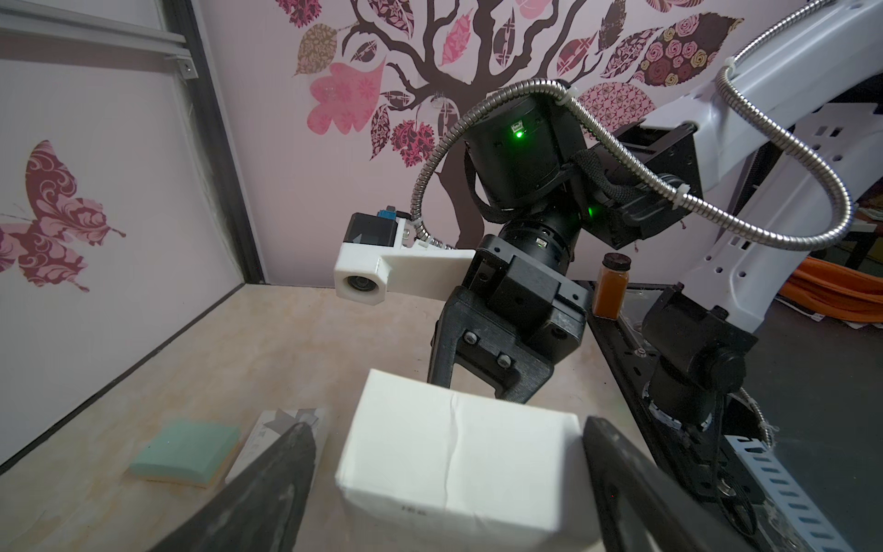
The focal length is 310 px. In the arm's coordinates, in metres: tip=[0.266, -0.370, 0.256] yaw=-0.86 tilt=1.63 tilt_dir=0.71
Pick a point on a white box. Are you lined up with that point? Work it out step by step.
White box: at (458, 468)
Where the gripper would land if it went straight down: (445, 438)
Error right in the picture ~ 0.003 m
Error up in the picture ~ -0.010 m
Picture right, in the arm's axes = (cos(yaw), sin(yaw)) = (cos(-0.86), sin(-0.86)) = (0.652, -0.758)
Picture up, in the arm's axes = (-sin(yaw), cos(yaw)) = (0.758, 0.652)
Move = error right * picture right + error up * picture up = 0.003 * (0.652, -0.758) + (-0.010) * (0.758, 0.652) = (-0.006, -0.009) m
Goal = tip + move = (0.266, -0.370) + (-0.006, -0.009) = (0.260, -0.379) m
Length of the move = sqrt((-0.006)**2 + (-0.009)**2) = 0.011 m
Lined up (within 0.02 m)? 0.011 < 0.02, so yes
